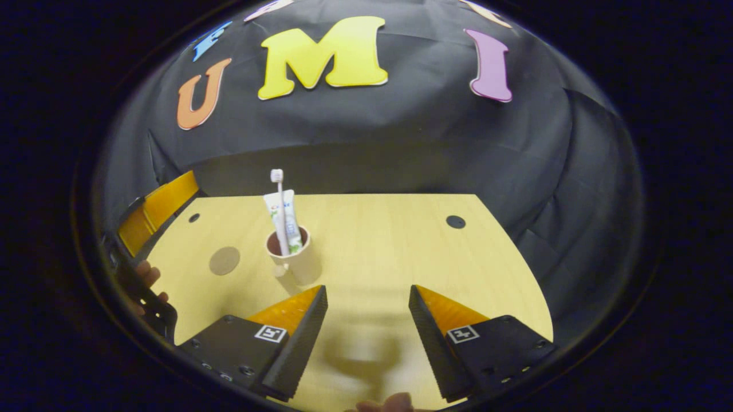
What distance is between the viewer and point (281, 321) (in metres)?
0.083

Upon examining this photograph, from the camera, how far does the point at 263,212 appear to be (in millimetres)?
504

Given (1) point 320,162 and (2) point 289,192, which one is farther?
(1) point 320,162

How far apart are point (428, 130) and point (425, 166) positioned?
12.7 centimetres

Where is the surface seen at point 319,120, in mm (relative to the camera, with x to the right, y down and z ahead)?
(-126, -264, 413)

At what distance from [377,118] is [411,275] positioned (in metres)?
0.410

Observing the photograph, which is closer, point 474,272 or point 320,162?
point 474,272

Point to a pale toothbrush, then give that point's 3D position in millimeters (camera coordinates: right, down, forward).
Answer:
(277, 176), at (-137, -59, 252)

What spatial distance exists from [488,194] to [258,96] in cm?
81.2

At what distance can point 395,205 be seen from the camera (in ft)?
1.768

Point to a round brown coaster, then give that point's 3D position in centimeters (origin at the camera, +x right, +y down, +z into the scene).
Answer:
(223, 260), at (-34.3, 13.5, 32.4)

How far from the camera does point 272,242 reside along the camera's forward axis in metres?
0.282

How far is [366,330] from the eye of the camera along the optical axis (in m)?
0.228

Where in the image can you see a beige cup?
[299, 264]

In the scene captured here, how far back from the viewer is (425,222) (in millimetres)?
464

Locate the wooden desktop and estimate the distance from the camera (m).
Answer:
[389, 240], 0.414 m

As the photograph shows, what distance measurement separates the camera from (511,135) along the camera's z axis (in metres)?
0.389

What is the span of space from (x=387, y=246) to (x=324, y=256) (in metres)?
0.138

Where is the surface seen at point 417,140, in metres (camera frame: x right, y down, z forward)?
(0.131, -0.210, 0.444)

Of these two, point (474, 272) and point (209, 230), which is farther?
point (209, 230)

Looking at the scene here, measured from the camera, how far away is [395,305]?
0.269 metres
